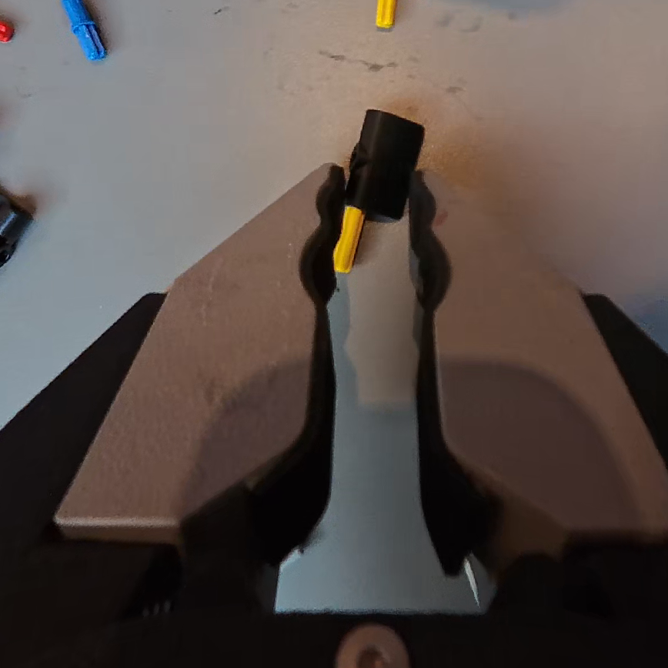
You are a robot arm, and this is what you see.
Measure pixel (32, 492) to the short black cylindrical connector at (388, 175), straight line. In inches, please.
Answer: 3.9 in
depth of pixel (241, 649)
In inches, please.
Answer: 2.2 in
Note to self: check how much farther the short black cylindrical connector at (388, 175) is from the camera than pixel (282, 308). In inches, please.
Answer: 2.0 in
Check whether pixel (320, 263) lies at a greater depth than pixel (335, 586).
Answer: no
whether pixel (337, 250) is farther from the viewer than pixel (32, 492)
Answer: yes
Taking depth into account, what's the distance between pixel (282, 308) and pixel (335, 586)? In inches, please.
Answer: 3.7 in
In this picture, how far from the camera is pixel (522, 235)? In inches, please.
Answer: 5.9 in
